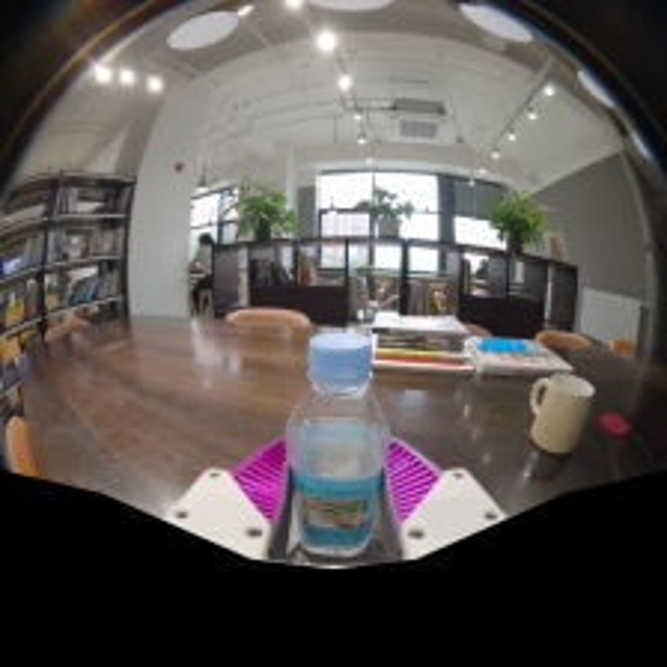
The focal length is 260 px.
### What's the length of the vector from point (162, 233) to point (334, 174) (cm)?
Approximately 471.8 centimetres.

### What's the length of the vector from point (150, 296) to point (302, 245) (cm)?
Approximately 179.0 centimetres.

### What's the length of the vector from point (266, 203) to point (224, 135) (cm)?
Approximately 442.8 centimetres.

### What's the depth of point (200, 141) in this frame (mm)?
The depth is 2345 millimetres.

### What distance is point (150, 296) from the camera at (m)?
Its depth is about 2.236 metres.

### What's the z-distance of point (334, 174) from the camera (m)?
Looks like 5.534 metres.

